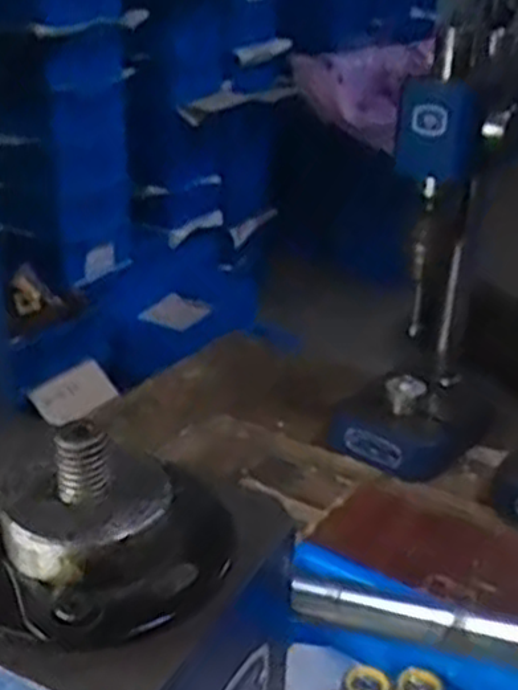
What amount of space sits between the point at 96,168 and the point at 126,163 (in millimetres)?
140

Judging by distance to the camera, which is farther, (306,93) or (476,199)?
(306,93)

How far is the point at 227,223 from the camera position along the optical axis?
2.406 metres

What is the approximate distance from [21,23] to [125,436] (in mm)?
981

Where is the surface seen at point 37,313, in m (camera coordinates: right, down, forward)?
(-0.422, -0.058, 1.689)

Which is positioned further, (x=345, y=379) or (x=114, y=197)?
(x=114, y=197)

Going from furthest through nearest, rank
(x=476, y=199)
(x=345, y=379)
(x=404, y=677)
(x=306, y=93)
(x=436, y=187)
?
(x=306, y=93)
(x=345, y=379)
(x=476, y=199)
(x=436, y=187)
(x=404, y=677)

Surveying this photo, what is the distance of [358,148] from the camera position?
2.495 m

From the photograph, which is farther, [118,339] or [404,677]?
[118,339]

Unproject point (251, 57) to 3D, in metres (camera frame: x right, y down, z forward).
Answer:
(-0.025, -0.691, 2.291)

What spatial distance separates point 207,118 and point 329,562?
71.57 inches

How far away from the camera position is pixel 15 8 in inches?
64.50

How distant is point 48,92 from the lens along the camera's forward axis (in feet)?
5.716

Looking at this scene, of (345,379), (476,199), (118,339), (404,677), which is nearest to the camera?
(404,677)

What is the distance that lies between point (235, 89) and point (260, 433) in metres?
1.482

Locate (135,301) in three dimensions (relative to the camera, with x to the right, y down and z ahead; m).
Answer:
(-0.277, -0.093, 2.000)

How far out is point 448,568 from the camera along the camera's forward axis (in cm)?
72.6

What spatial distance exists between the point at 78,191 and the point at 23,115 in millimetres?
184

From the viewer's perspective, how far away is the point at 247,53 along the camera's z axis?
228.2 cm

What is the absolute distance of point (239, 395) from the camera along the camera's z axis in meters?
1.042

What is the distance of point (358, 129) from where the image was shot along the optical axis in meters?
2.515

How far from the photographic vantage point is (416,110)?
0.788 m

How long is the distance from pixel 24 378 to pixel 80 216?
37.1cm
